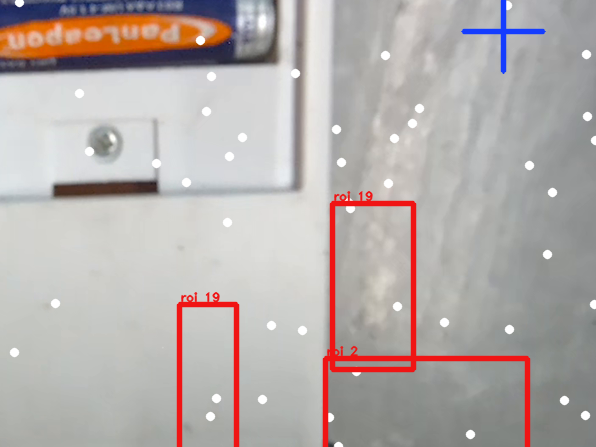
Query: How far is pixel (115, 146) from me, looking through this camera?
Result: 6.7 cm
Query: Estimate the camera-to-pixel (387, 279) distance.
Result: 10.3 cm
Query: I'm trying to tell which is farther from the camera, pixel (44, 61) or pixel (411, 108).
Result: pixel (411, 108)
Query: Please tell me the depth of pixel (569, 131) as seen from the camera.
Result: 10.4 cm
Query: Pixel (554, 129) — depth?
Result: 10.3 cm
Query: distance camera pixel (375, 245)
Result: 10.1 cm
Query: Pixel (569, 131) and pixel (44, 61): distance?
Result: 8.1 cm
